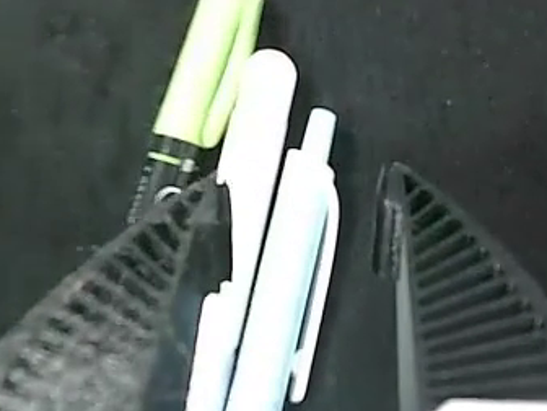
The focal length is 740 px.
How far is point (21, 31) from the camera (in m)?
0.20
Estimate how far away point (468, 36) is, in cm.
16.6
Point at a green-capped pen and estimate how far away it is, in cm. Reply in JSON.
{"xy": [207, 59], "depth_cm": 16.7}
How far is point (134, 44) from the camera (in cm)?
18.6
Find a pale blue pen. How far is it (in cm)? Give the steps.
Position in the image: (287, 310)
Edges: (252, 304), (320, 320)
Size in the image = √((320 − 252)² + (320 − 304)²) = 70 px
True size ≈ 1.5 cm
Distance from the camera = focal length × true size ÷ size in the image = 740 × 1.5 ÷ 70 = 15.9 cm
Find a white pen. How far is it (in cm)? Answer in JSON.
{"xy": [253, 131], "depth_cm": 16.3}
